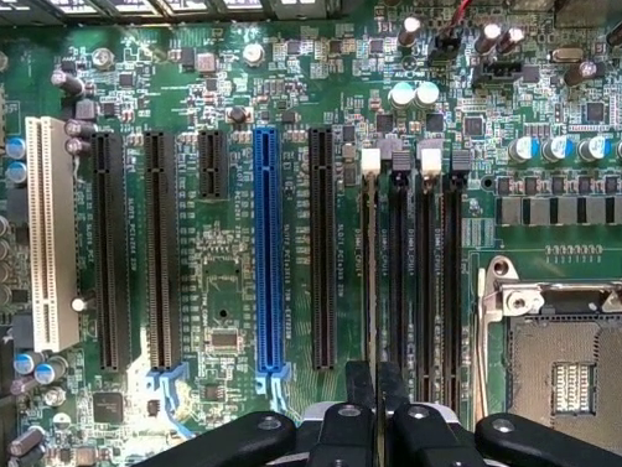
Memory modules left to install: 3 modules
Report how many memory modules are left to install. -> 3 modules
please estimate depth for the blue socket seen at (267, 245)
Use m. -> 0.180
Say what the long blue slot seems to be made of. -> The long blue slot seems to be made of plastic.
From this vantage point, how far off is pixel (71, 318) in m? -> 0.186
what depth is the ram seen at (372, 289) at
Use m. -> 0.182
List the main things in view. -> Circuit board, expansion slots, memory slots, processor socket, capacitors, black gripper
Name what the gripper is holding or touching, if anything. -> A thin upright board, seen edge-on
